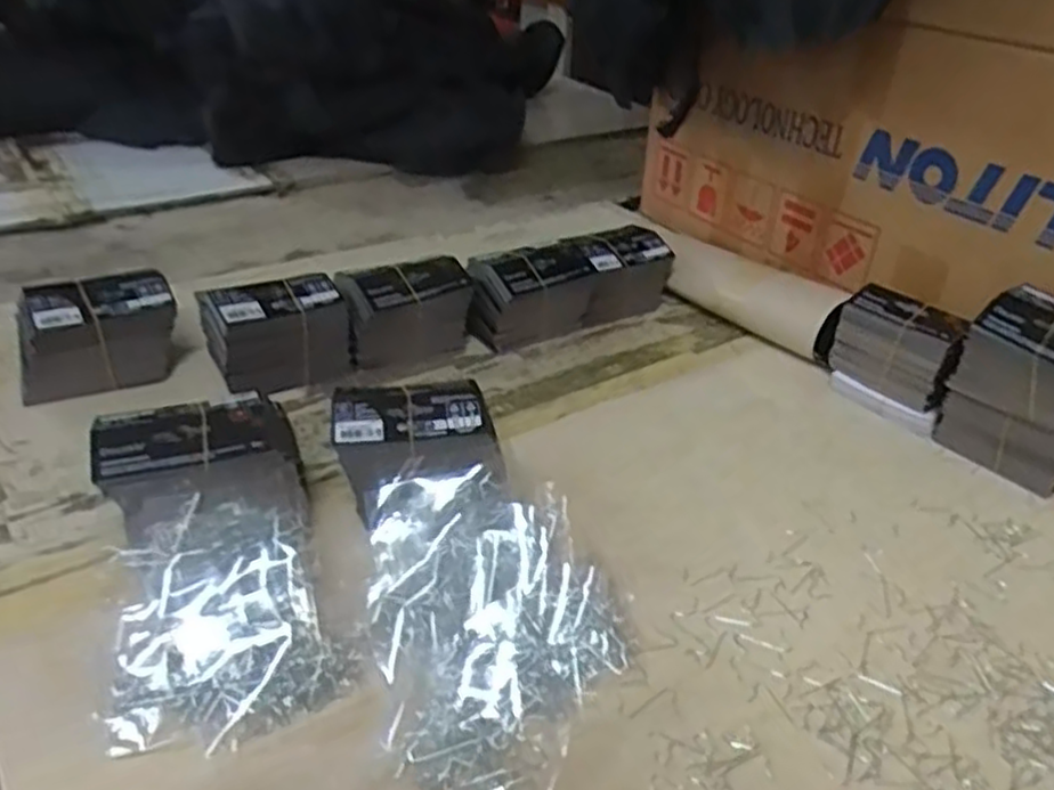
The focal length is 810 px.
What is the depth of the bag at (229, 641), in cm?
45.0
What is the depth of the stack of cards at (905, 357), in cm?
74.3
